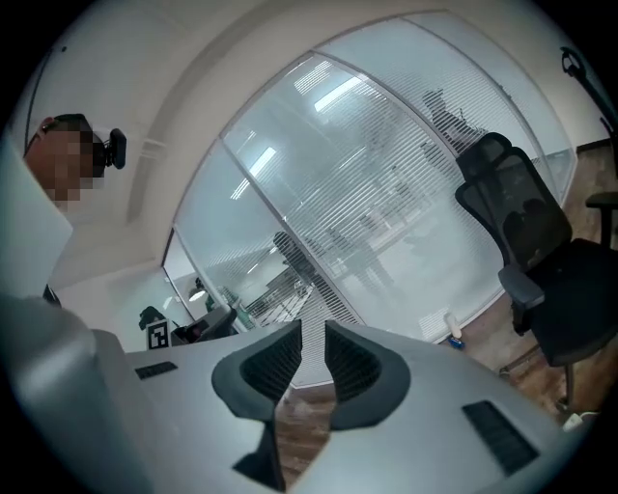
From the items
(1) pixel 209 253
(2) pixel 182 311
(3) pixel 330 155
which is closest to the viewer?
(3) pixel 330 155

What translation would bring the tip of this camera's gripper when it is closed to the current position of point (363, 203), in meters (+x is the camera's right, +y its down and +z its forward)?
(0.271, -0.287, 0.597)

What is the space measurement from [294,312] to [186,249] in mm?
1141

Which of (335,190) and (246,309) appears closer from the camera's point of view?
(335,190)

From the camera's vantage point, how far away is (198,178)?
0.93 metres

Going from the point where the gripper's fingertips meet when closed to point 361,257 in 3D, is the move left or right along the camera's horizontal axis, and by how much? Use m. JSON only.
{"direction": "right", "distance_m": 0.273}

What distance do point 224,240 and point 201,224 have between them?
0.966 ft

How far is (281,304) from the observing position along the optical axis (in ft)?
3.07

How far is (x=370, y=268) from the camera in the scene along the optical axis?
752mm

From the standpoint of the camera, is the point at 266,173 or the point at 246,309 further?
the point at 246,309

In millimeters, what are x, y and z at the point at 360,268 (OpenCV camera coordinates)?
(265, 109, 766)

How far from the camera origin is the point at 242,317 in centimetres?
107.4

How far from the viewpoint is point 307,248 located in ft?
2.67

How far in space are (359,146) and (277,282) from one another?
923mm

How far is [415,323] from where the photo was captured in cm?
72.6

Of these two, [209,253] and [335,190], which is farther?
[209,253]

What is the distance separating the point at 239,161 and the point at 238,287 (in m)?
0.89

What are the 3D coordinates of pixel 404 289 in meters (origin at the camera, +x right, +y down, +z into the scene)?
(0.515, 0.231, 0.718)

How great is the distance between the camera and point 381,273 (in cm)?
73.9

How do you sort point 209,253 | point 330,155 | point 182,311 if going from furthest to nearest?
point 182,311 > point 209,253 > point 330,155

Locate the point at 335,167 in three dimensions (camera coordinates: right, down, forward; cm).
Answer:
(12.4, -42.9, 70.1)

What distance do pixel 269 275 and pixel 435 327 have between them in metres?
1.14

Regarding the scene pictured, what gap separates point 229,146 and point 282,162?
0.47 metres

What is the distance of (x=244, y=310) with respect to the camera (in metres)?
1.05

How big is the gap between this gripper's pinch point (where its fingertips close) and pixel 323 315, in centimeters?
85.1

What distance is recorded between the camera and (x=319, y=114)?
64.6cm

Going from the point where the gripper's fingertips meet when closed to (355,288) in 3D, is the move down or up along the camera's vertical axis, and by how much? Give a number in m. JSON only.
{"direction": "down", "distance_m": 0.170}
